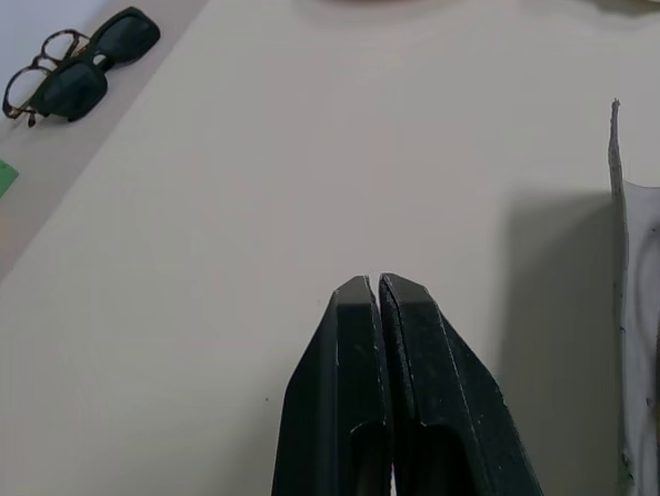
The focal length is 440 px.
Operator: What's the range from the camera to point x=85, y=32? Use cm. No need to be exact.
Robot: 52 cm
Operator: Tell me if point x=67, y=128 is nearer to the camera than 18 cm.
Robot: No
Operator: please estimate depth for point x=15, y=113
Use cm. No need to be exact.
Robot: 45 cm
Operator: what is distance of point x=362, y=357 to the camera
Use cm. No need to be exact.
Robot: 7 cm
